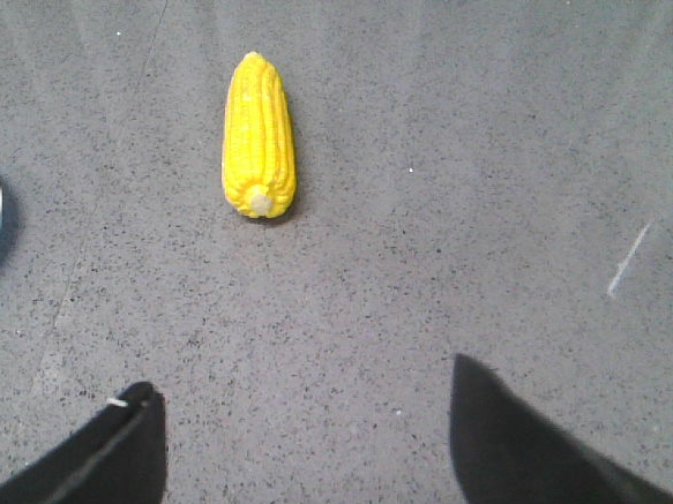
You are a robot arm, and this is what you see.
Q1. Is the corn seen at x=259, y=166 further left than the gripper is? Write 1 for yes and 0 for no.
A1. 1

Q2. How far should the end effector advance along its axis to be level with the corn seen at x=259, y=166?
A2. about 26.5 cm

